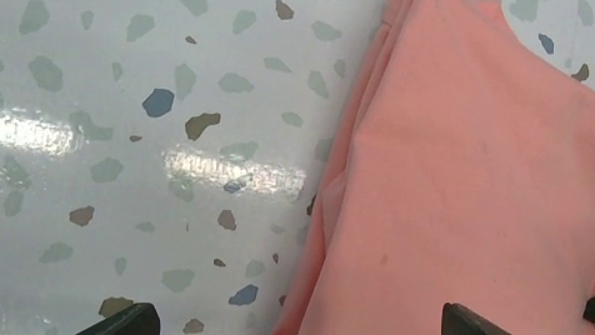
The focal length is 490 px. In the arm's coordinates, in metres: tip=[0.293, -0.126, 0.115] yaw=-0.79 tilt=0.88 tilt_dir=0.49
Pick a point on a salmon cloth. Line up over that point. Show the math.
Salmon cloth: at (486, 185)
Where the gripper would land: (235, 279)
Error right in the picture ≈ 0.135 m
Error up in the picture ≈ 0.051 m
Picture right, in the arm's axes = (cos(yaw), sin(yaw)) = (cos(-0.79), sin(-0.79)) = (0.704, -0.710)
Picture up, in the arm's axes = (-sin(yaw), cos(yaw)) = (0.710, 0.704)
Move = error right × picture right + error up × picture up = 0.135 × (0.704, -0.710) + 0.051 × (0.710, 0.704) = (0.131, -0.060) m
Goal = tip + move = (0.293, -0.126) + (0.131, -0.060) = (0.424, -0.186) m
Distance to move = √(0.131² + (-0.060)²) = 0.144 m
Lined up before moving (within 0.02 m)? 0.144 ≥ 0.02, so no
